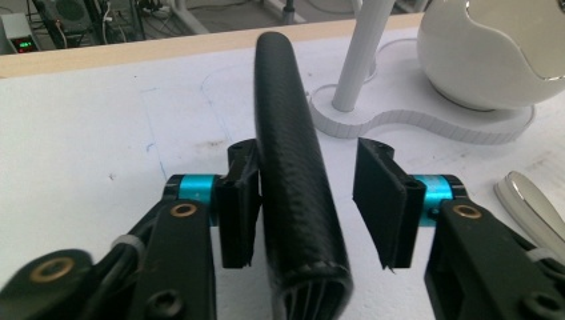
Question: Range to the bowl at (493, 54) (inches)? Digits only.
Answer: 8.5

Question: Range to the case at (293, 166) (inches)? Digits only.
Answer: 3.9

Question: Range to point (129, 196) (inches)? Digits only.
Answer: 7.3

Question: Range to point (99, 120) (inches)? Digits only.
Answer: 8.9

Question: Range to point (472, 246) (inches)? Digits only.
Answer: 2.4

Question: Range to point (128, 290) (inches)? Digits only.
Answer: 2.4

